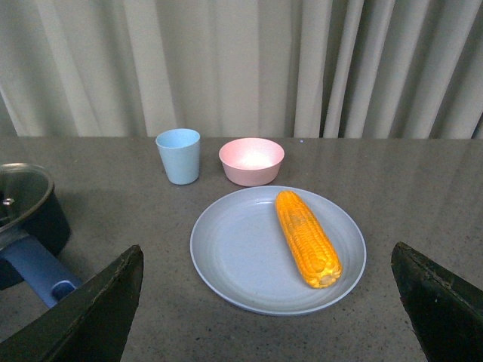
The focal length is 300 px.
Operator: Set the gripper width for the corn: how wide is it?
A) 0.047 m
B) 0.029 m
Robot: A) 0.047 m
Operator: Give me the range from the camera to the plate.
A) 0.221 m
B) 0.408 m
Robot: B) 0.408 m
